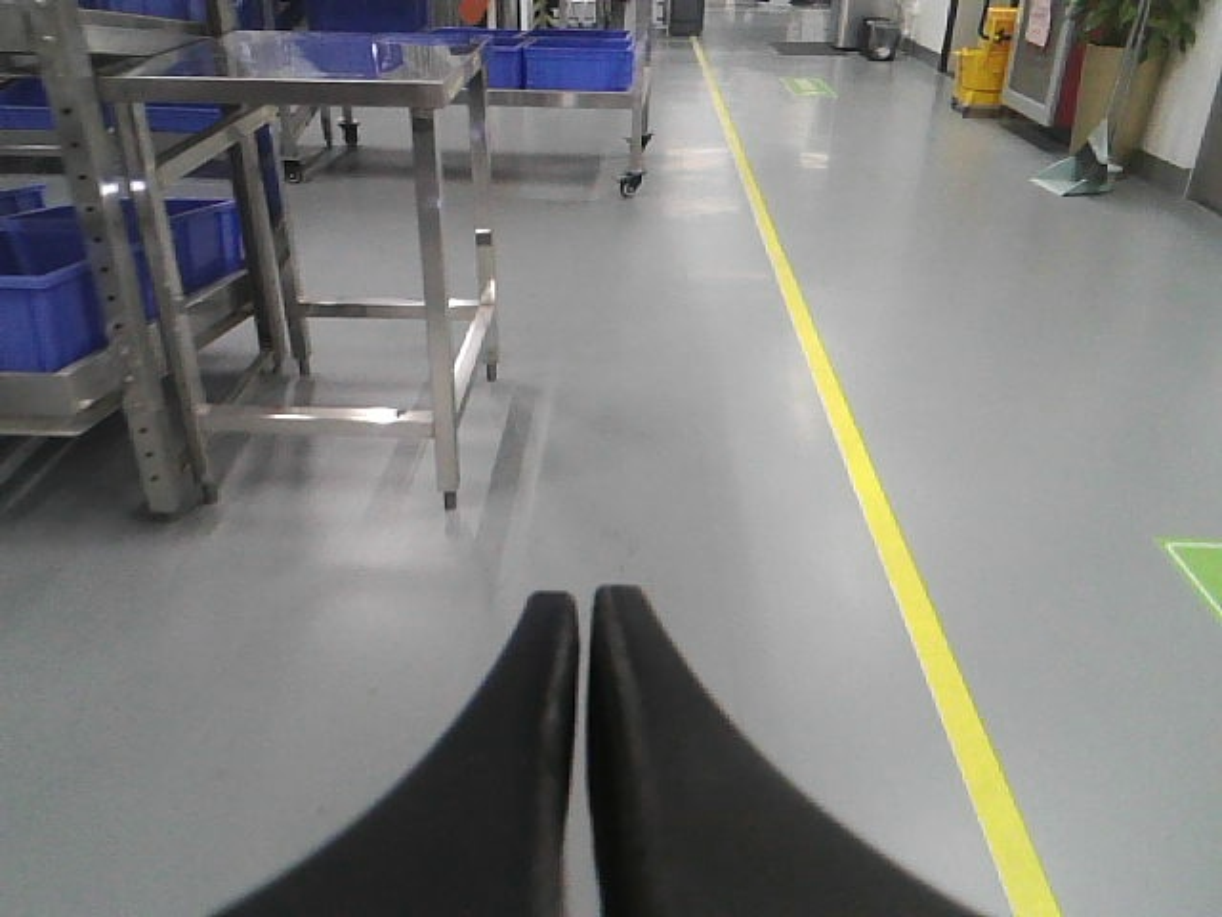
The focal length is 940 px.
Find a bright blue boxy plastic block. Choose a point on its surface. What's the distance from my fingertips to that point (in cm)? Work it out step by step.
Where the fingertips would meet: at (592, 653), depth ≈ 12.0 cm
Bright blue boxy plastic block: at (596, 65), depth ≈ 363.9 cm
Forward = object depth - fingertip depth = 363.9 - 12.0 = 351.9 cm
Right of the fingertips ≈ 2.3 cm
Down from the fingertips ≈ -138.0 cm
Total distance = sqrt(forward^2 + right^2 + down^2) = sqrt(351.9^2 + 2.3^2 + (-138.0)^2) = 378.0 cm
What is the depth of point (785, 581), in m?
1.596
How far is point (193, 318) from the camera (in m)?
1.985
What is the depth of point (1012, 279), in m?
2.943
